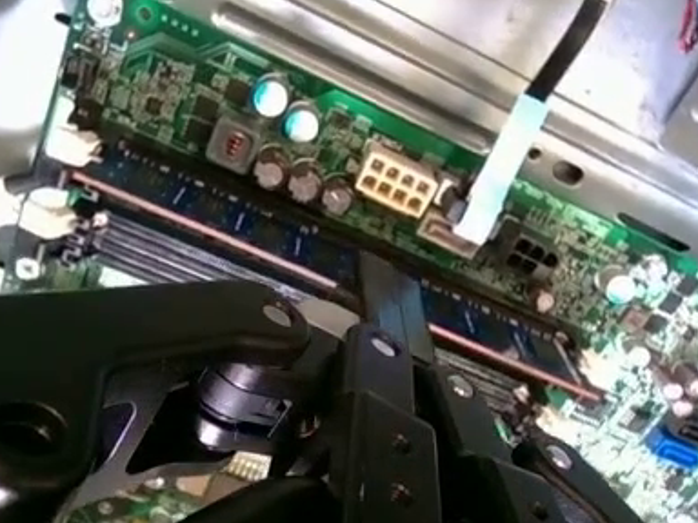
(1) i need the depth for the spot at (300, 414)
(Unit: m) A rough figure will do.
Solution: 0.11 meters, roughly.
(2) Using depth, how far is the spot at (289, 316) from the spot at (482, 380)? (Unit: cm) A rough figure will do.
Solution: I'd say 11 centimeters.
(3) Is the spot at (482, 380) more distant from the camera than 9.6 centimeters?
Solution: yes
